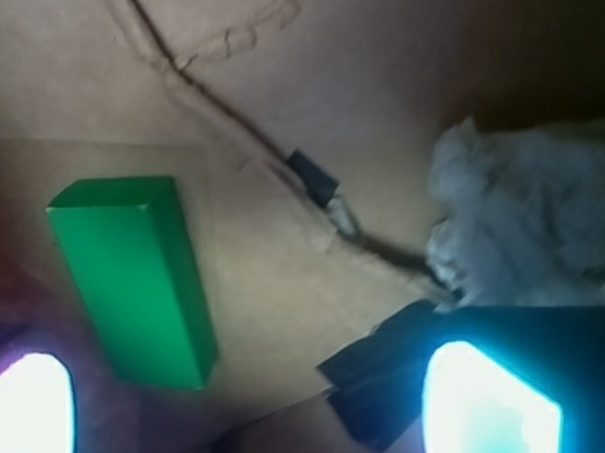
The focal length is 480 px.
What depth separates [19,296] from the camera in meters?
0.14

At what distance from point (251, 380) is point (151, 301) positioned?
0.149ft

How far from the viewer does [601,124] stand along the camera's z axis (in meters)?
0.09

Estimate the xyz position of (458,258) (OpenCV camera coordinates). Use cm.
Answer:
(3.3, 0.7, 10.5)

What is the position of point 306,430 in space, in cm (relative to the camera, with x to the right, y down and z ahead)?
(0.1, 6.1, 14.6)

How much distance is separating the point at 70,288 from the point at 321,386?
0.08 m

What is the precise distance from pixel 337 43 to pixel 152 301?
7.6cm

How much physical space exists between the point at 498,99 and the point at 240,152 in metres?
0.06

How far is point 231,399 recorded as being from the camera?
151 mm

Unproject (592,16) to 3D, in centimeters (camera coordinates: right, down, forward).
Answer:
(5.4, -3.9, 8.9)

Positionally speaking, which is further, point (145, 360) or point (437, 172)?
point (145, 360)

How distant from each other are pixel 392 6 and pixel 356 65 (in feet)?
0.04

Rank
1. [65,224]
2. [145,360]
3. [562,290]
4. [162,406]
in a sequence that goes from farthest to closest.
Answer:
[162,406] → [145,360] → [65,224] → [562,290]

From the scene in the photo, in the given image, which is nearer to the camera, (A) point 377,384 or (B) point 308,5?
(B) point 308,5

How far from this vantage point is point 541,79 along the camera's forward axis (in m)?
0.10

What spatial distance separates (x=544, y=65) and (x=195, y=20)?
0.07 meters

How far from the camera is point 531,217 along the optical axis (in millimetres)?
85

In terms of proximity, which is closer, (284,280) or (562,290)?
(562,290)

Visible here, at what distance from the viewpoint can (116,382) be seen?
0.15 m

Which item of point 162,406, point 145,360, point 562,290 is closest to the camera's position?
point 562,290

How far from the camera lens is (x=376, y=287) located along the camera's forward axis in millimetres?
123

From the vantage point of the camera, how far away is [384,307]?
0.412 ft

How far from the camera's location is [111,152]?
0.11 m
